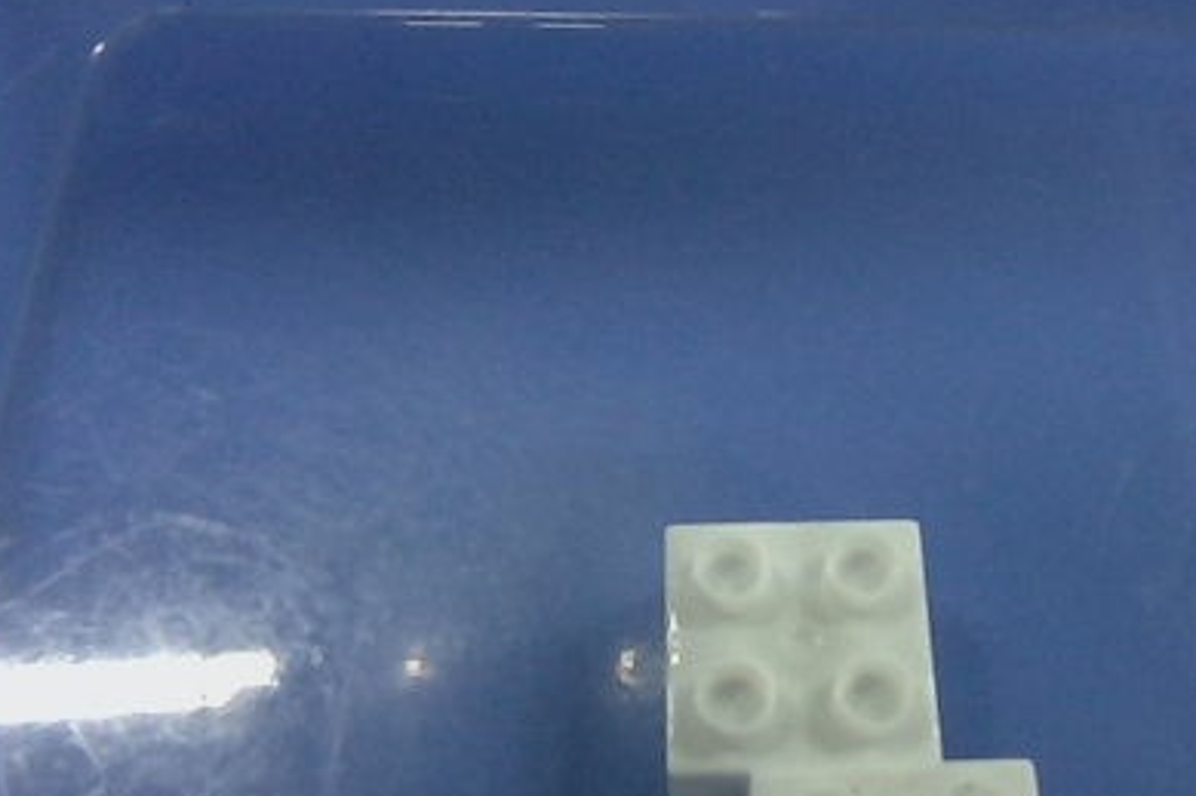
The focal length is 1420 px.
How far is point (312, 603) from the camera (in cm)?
19.0
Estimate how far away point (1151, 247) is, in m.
0.224
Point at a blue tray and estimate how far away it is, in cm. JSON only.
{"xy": [376, 192], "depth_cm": 22.2}
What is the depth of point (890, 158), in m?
0.230
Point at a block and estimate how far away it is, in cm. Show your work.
Pixel: (800, 637)
Endpoints: (668, 671), (929, 664)
Size in the image = sqrt((929 - 668)^2 + (671 - 664)^2) = 261 px
Actual size ≈ 3.1 cm
Depth = focal length * actual size / size in the image = 1420 * 3.1 / 261 = 16.9 cm
